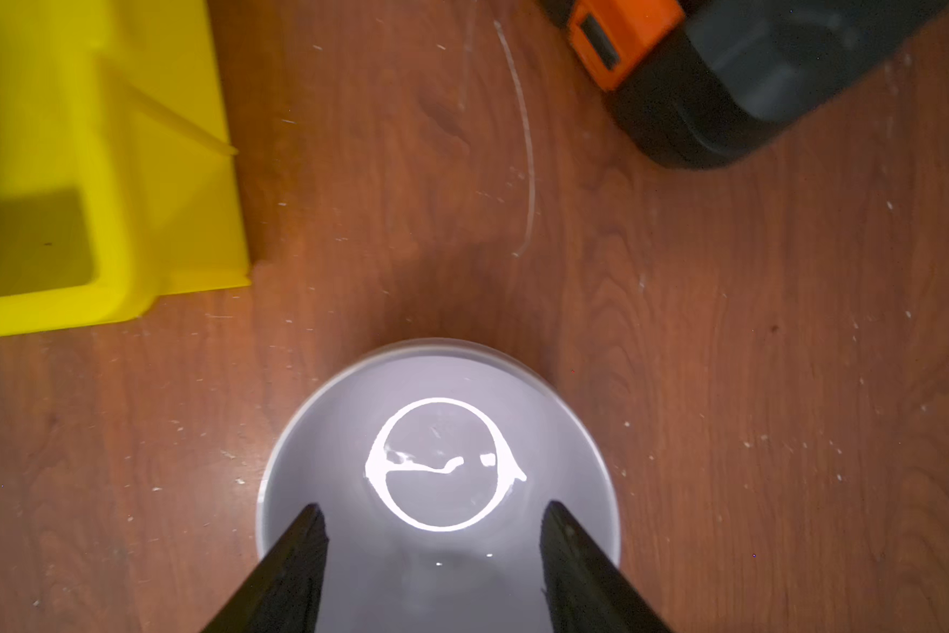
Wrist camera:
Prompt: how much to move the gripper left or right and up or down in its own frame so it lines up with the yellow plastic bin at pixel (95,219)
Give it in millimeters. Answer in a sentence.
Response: The in-plane displacement from the gripper axis to the yellow plastic bin at pixel (95,219) amounts to 106mm to the left and 61mm up.

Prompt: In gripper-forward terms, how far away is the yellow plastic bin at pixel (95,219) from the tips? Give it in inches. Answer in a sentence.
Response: For the fingertips to be even with the yellow plastic bin at pixel (95,219), the arm must advance 2.2in.

